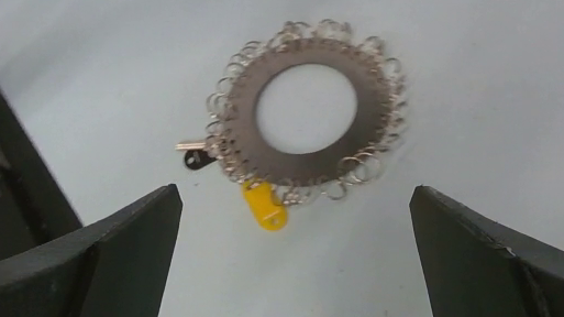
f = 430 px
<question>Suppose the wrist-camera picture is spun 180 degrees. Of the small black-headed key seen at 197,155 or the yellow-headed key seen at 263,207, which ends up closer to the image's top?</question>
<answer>The yellow-headed key</answer>
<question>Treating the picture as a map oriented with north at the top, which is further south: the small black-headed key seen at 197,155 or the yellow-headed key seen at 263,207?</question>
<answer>The yellow-headed key</answer>
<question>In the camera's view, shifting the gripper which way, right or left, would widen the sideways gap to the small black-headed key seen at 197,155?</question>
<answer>Right</answer>
